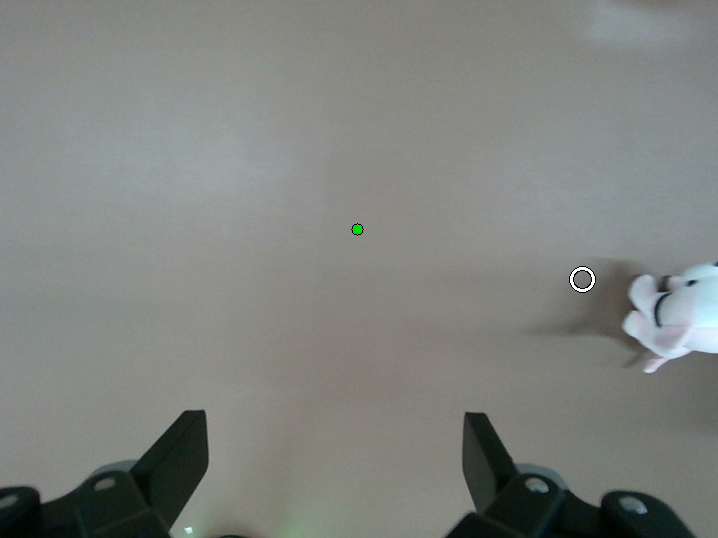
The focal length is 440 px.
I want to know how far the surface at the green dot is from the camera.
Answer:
642 mm
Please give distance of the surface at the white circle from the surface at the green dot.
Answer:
349 mm
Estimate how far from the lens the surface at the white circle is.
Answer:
654 mm
